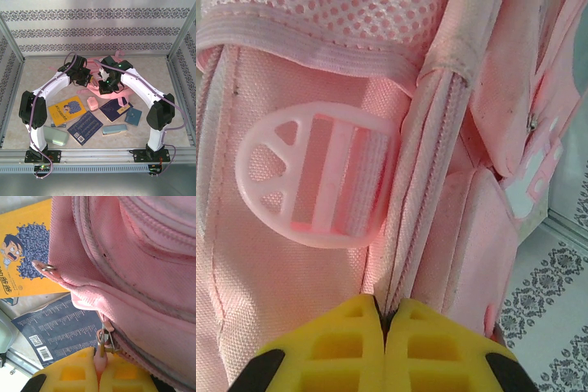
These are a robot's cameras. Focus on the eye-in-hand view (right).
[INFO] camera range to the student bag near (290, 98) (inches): 3.3
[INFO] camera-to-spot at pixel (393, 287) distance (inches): 3.2
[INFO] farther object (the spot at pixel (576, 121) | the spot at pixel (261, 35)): spot at pixel (576, 121)
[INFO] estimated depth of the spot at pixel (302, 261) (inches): 3.7
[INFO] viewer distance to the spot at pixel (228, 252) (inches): 3.4
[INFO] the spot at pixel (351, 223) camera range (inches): 3.3
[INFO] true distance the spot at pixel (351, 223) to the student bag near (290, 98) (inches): 1.4
